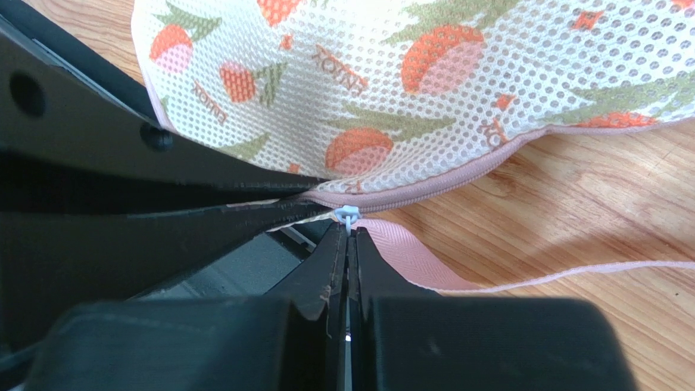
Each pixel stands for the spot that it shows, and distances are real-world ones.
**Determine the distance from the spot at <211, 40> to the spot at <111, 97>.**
about 15 centimeters

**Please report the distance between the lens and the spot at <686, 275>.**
about 13 centimeters

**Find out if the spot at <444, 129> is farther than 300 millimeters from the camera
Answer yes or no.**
no

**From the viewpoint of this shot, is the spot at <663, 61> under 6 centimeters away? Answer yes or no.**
no

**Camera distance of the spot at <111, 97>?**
about 26 centimeters

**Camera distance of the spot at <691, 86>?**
about 11 centimeters

